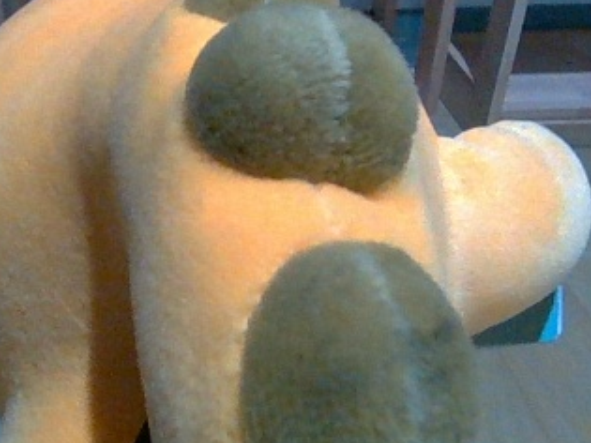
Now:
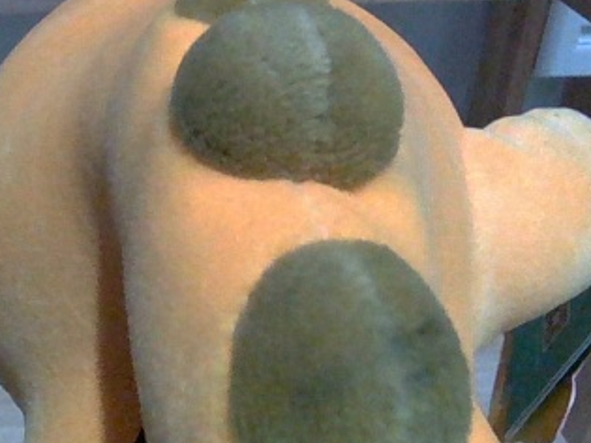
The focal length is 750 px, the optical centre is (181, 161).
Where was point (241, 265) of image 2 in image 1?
[260, 265]
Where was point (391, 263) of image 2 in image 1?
[405, 266]
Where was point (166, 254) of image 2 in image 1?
[183, 253]
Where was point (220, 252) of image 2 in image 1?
[238, 251]
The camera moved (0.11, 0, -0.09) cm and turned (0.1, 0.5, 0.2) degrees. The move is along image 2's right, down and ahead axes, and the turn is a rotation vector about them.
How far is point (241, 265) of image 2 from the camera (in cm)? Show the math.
Match in image 1: (260, 265)
Lens distortion: small
Corrected for the turn = (260, 265) rotated by (-0.1, -0.5, -0.2) degrees = (254, 266)
Disparity in x = 254 - 241 = 13 px
Pixels from centre = 254 - 181 = 73 px
Depth = (focal length * move right - pixels from centre * move ahead) / disparity = (750 * 0.11 - 73 * (-0.09)) / 13 = (82.5 - (-6.57)) / 13 = 89.07 / 13 = 6.9 cm
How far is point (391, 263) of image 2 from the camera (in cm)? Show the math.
Match in image 1: (405, 266)
Lens distortion: small
Corrected for the turn = (405, 266) rotated by (-0.1, -0.5, -0.2) degrees = (398, 266)
Disparity in x = 398 - 391 = 7 px, too small to triangulate
Depth by eye: about 6.3 cm
